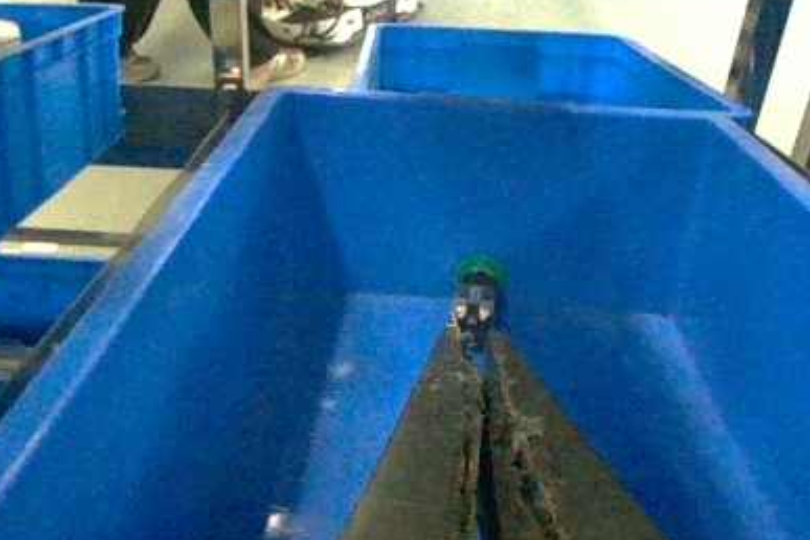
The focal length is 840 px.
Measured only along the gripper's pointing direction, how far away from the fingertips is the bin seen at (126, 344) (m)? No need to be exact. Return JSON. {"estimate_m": 0.16}
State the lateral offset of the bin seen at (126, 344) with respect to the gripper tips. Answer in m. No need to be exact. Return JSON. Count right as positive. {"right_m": -0.11}
